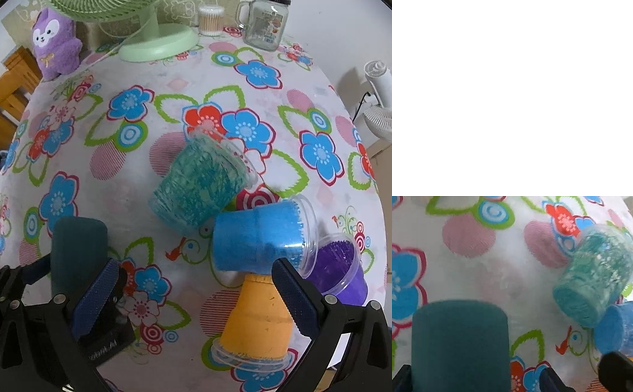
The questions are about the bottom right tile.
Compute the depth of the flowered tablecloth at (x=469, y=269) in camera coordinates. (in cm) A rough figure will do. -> 15
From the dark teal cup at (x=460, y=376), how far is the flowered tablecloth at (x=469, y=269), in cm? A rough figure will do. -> 10
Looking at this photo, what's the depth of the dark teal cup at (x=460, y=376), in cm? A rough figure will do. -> 8
